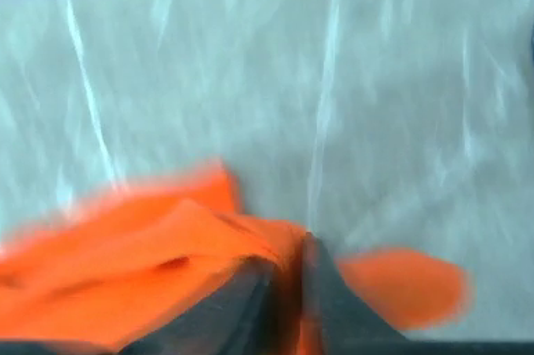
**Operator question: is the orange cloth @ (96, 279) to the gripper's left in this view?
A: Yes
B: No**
A

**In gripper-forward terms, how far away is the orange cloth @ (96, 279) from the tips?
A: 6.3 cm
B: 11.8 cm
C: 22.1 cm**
B

